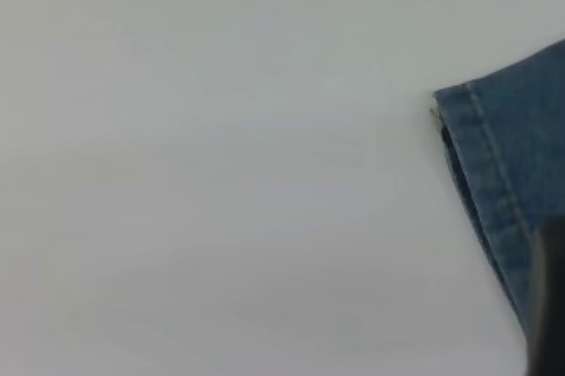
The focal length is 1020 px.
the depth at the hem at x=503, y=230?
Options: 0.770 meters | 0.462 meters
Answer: 0.462 meters
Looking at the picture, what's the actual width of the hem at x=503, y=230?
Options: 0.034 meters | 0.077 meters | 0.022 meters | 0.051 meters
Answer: 0.022 meters
